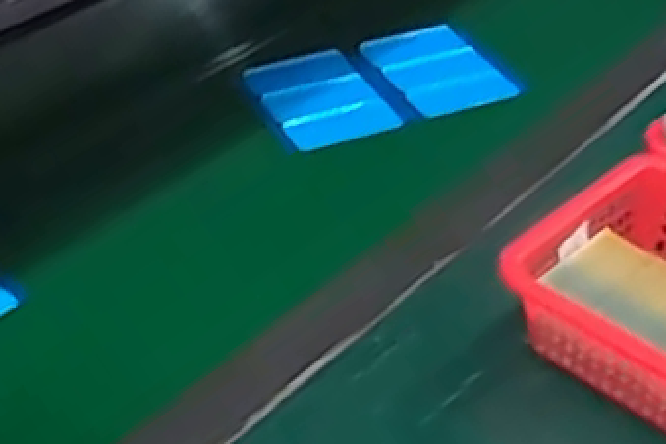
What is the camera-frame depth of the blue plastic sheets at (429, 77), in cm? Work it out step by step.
Opposite edges: (359, 49), (520, 94)
Real span across the view ≈ 13.0 cm
Apparent span = √((520 − 359)² + (94 − 49)²) = 167 px
Focal length ≈ 1110 px
Depth = focal length × real span ÷ apparent span = 1110 × 13.0 ÷ 167 = 86.4 cm
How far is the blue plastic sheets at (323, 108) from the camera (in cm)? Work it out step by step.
Opposite edges: (243, 75), (403, 121)
Real span across the view ≈ 12.5 cm
Apparent span = √((403 − 243)² + (121 − 75)²) = 166 px
Depth = focal length × real span ÷ apparent span = 1110 × 12.5 ÷ 166 = 83.6 cm
